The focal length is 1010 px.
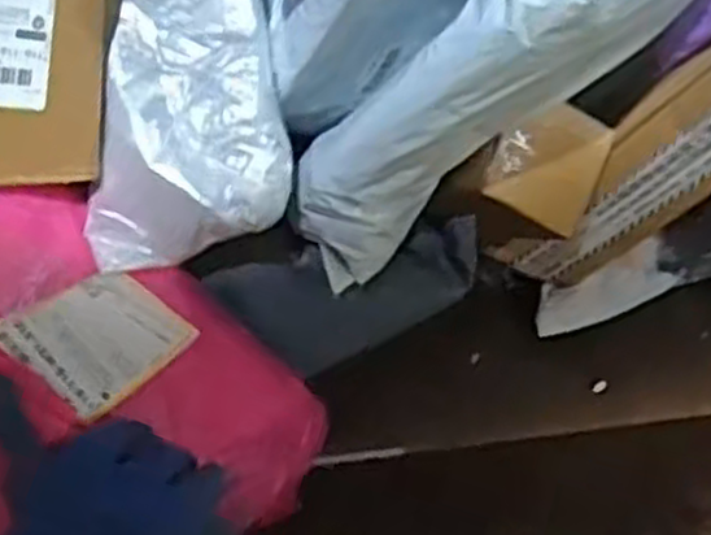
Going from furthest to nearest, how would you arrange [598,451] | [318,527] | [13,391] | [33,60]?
[598,451] > [318,527] > [33,60] > [13,391]

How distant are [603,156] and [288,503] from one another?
1.003ft

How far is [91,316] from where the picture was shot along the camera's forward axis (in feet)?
1.933

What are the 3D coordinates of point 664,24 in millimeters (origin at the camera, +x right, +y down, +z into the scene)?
(180, -143, 618)

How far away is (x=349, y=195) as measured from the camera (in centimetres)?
57.4

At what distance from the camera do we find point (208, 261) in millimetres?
651

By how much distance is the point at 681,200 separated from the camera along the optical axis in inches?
28.37

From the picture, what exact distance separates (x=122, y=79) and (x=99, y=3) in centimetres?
4.6

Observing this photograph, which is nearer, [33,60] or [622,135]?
[33,60]

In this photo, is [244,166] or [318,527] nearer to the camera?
[244,166]

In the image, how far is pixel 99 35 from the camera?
588 mm

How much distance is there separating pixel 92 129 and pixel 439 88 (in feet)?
0.729

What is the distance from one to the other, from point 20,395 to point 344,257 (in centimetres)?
22.5

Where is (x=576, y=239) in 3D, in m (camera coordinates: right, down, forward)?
(0.161, -0.020, 0.765)

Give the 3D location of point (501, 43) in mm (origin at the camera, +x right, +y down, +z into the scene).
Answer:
(69, -107, 497)

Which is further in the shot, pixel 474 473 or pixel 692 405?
pixel 692 405

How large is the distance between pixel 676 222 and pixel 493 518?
0.251m

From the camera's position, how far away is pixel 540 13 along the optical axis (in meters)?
0.478

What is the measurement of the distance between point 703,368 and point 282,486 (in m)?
0.387

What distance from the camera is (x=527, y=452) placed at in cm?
75.4

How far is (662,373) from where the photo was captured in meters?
0.816

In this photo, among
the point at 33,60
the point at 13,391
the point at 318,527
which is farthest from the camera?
the point at 318,527

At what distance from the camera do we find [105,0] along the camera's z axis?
599mm
